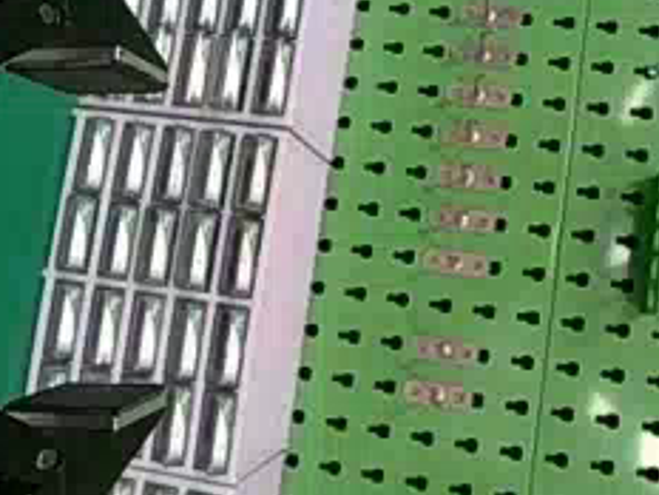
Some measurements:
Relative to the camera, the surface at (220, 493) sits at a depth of 57 cm.
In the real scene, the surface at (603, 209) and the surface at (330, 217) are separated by 31 cm, point to point.
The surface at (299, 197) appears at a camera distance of 65 cm.
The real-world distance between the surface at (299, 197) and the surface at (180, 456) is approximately 27 cm.
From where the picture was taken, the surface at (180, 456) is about 59 cm away.
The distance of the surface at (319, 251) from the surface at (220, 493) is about 28 cm.
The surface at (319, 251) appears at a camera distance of 74 cm.
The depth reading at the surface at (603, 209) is 65 cm.
